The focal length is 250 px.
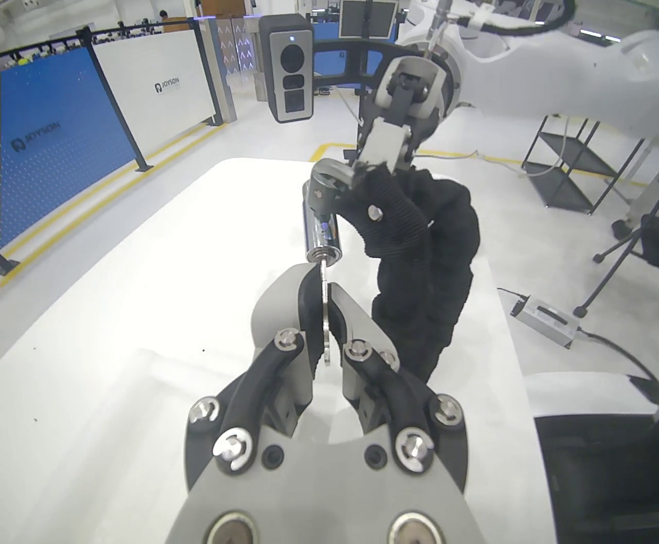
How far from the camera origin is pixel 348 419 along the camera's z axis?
0.727 feet

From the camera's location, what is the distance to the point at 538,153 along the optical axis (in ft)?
7.638

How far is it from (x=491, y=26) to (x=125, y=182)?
9.874 ft

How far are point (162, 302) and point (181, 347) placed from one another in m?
0.082

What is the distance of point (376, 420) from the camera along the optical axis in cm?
7.7

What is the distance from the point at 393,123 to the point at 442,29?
121mm

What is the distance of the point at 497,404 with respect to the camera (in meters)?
0.227

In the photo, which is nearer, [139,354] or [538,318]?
[139,354]

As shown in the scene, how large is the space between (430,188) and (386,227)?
0.101ft

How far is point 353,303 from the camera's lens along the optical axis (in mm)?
118

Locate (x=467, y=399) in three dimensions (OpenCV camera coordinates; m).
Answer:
(0.136, 0.111, 0.230)

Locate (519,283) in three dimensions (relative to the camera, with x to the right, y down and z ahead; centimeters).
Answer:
(106.4, -0.1, 131.7)

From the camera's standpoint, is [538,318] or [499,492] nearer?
[499,492]

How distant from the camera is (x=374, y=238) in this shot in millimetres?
129

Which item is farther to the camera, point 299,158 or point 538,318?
point 299,158

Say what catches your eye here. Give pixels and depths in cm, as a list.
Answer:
- flat silver key (326, 320): 12.2 cm

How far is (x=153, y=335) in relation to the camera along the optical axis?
283mm

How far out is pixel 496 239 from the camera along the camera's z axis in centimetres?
157.1
